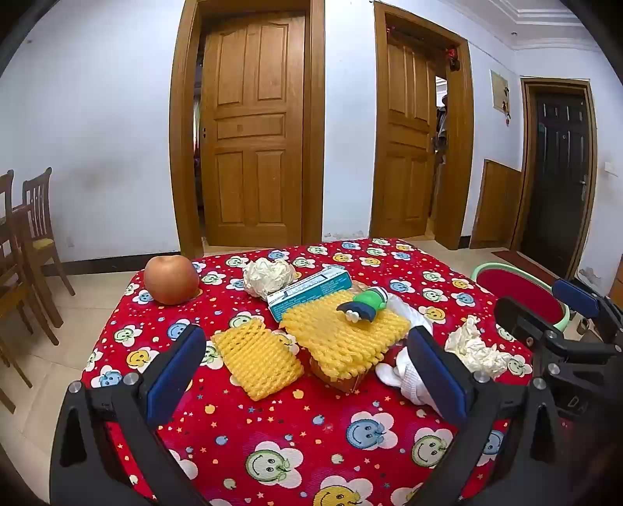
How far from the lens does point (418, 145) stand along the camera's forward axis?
1832 mm

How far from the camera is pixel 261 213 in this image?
5.813 feet

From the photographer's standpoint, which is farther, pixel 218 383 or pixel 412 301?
pixel 412 301

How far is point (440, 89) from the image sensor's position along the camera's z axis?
1.80 metres

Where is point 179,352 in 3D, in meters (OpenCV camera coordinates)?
(-0.050, 0.037, 0.078)

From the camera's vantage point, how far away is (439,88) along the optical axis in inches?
71.03

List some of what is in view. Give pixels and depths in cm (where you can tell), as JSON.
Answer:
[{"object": "toy", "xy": [365, 305], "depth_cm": 16.9}, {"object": "brown packet", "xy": [342, 379]}, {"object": "apple", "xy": [171, 279], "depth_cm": 25.9}, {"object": "teal box", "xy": [311, 289], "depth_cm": 24.0}, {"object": "green basin", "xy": [521, 289]}, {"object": "larger yellow foam net", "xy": [342, 343]}]

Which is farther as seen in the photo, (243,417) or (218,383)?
(218,383)

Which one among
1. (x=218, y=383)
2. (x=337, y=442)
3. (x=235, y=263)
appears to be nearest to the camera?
(x=337, y=442)

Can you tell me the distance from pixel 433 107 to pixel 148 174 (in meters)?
2.47

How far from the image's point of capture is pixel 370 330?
167 mm

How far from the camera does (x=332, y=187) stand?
1.52 meters

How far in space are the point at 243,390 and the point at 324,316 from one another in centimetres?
9.3

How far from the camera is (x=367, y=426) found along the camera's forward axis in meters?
0.14

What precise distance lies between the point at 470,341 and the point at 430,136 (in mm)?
2331

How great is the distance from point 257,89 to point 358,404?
1852mm

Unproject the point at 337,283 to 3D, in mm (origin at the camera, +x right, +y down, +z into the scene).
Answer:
(29, 27, 246)

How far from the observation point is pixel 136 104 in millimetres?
994
